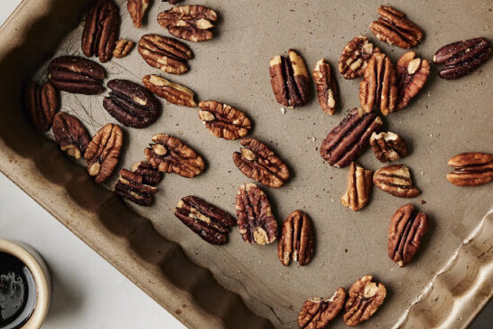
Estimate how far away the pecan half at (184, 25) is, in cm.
71.1
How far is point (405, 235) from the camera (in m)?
0.704
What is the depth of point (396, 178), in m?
0.705
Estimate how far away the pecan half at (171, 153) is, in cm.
71.0
